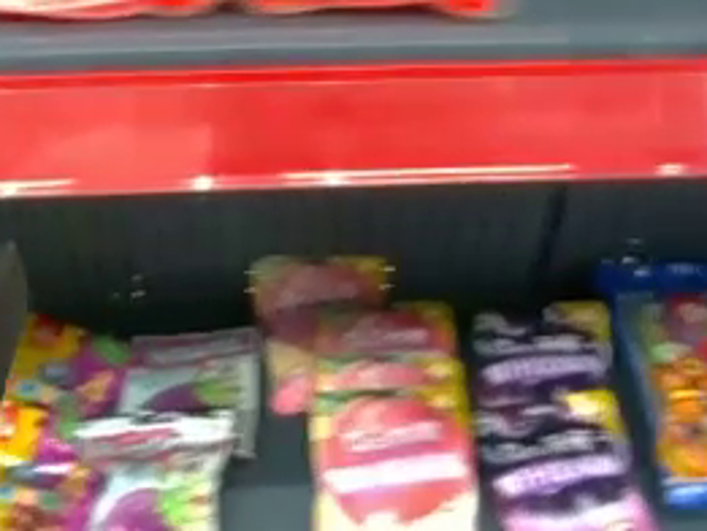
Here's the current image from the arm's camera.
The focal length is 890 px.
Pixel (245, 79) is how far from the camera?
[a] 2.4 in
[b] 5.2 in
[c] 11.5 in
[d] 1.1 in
[c]
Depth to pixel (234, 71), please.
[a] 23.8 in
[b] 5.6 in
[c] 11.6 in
[c]
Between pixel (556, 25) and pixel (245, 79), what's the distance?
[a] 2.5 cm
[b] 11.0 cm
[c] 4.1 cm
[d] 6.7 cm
[b]
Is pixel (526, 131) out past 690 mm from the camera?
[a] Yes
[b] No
[b]
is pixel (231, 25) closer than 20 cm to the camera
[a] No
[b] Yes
[a]
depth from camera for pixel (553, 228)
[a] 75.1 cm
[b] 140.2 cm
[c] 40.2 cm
[a]
